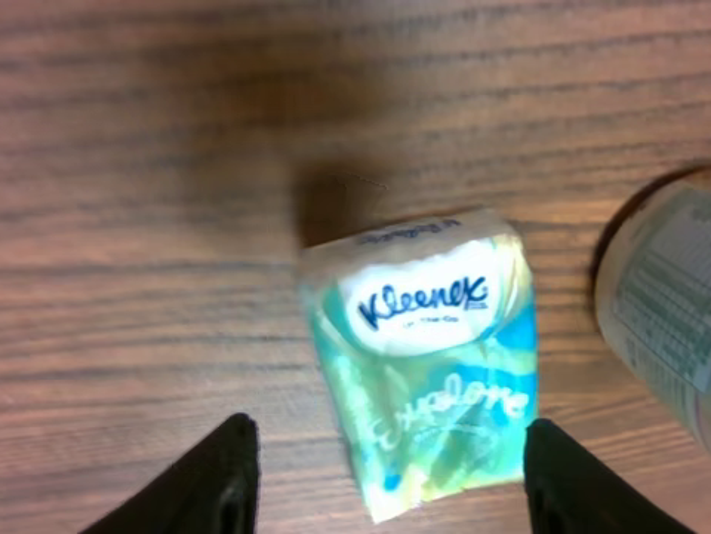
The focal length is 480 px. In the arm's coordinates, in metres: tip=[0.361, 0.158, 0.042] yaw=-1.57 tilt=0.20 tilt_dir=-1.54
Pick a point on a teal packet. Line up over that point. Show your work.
Teal packet: at (416, 289)
Going straight down, the gripper lands at: (386, 375)
Offset right in the picture ≈ 0.007 m
Offset up in the picture ≈ 0.022 m
Picture right, in the arm's axes = (cos(yaw), sin(yaw)) = (cos(-1.57), sin(-1.57)) = (0.001, -1.000)
Picture up, in the arm's axes = (-sin(yaw), cos(yaw)) = (1.000, 0.001)
Move = offset right · picture right + offset up · picture up = 0.007 · (0.001, -1.000) + 0.022 · (1.000, 0.001) = (0.022, -0.007) m
Goal = tip + move = (0.361, 0.158) + (0.022, -0.007) = (0.383, 0.151) m
Distance to move = √(0.022² + (-0.007)²) = 0.023 m
Lined up before moving (within 0.02 m)? 0.023 ≥ 0.02, so no
